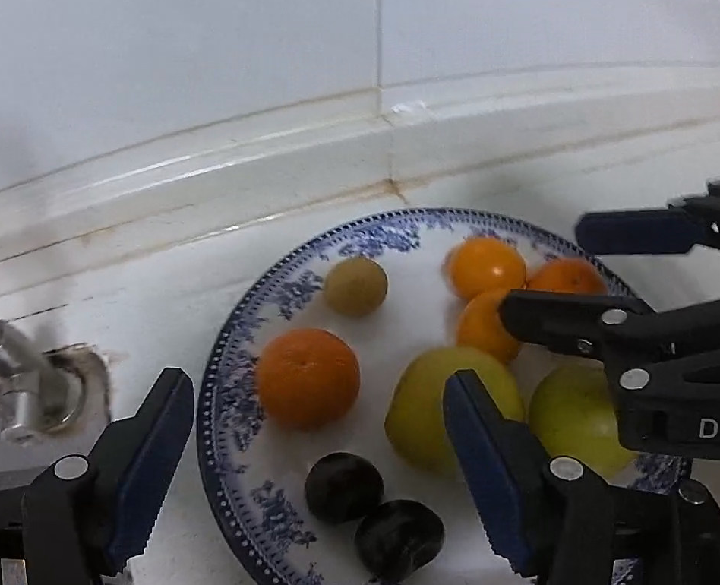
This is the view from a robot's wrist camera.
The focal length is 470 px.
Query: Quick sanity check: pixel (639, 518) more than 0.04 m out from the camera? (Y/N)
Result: Y
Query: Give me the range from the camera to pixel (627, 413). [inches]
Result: 3.6 in
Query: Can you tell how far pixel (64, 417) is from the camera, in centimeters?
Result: 19.5 cm
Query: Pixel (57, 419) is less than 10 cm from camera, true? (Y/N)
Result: N
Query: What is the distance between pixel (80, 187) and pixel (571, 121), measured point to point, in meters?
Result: 0.326 m
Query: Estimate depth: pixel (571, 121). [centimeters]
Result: 30.2 cm
